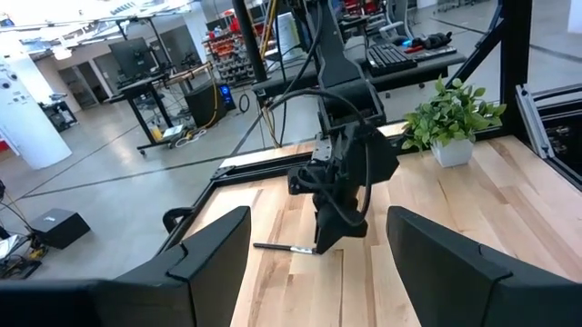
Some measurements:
[request] So how far away from us is the spot at pixel 200,297 in this picture?
[1] 27.3 cm
[2] 56.5 cm
[3] 13.2 cm
[4] 6.4 cm
[reply] [4] 6.4 cm
[request] Identify whichever of the spot at pixel 467,142 and the spot at pixel 366,145 lies farther from the camera.
[1] the spot at pixel 366,145
[2] the spot at pixel 467,142
[reply] [2] the spot at pixel 467,142
[request] Roughly how far is the spot at pixel 200,297 from the spot at pixel 241,91 in the actual scene?
[1] 591.6 cm
[2] 3008.3 cm
[3] 1749.4 cm
[4] 1017.3 cm
[reply] [1] 591.6 cm
[request] I need to know which of the spot at pixel 241,91 and the spot at pixel 206,240 is farther from the camera.
[1] the spot at pixel 206,240
[2] the spot at pixel 241,91
[reply] [2] the spot at pixel 241,91
[request] How far is the spot at pixel 257,286 from me, looking through this camera?
[1] 46.6 cm
[2] 100.7 cm
[reply] [1] 46.6 cm
[request] What's the distance from my viewpoint to the spot at pixel 456,297?
[1] 4.7 cm
[2] 6.9 cm
[3] 10.1 cm
[4] 14.8 cm
[reply] [2] 6.9 cm
